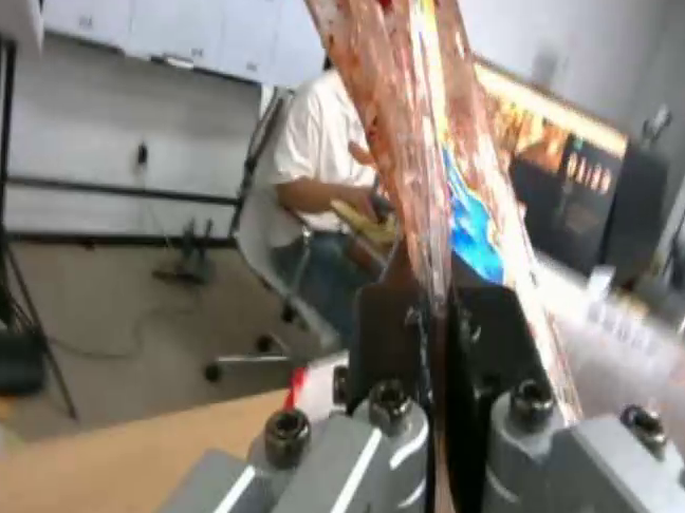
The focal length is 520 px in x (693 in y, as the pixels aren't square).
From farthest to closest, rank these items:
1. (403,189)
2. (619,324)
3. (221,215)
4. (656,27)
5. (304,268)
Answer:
(656,27)
(221,215)
(304,268)
(619,324)
(403,189)

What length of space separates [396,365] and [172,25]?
2.723m

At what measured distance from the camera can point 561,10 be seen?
14.603ft

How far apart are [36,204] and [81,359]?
0.785 m

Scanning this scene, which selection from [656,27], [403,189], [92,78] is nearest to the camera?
[403,189]

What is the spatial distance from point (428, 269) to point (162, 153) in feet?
9.776

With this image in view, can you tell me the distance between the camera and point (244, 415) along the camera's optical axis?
716 millimetres

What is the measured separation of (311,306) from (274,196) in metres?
0.330

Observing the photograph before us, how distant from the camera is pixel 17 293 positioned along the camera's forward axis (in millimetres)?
2244

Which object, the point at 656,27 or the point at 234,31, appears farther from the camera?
the point at 656,27

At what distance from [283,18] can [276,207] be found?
138.7 cm

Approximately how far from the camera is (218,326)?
2691 millimetres

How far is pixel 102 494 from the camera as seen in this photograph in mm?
541

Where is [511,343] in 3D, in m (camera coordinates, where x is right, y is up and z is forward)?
(0.036, -0.014, 0.107)

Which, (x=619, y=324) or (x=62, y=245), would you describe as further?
(x=62, y=245)

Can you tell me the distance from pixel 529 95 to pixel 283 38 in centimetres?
196.5

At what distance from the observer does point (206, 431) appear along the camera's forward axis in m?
0.669

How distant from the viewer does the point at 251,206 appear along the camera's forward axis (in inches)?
80.29

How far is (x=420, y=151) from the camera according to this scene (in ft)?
0.430

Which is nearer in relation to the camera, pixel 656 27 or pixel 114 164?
pixel 114 164

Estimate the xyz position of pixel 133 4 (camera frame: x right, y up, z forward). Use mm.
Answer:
(-942, 861, 2427)

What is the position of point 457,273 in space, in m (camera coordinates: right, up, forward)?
(0.029, -0.003, 0.129)

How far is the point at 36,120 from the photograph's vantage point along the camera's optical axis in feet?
8.109
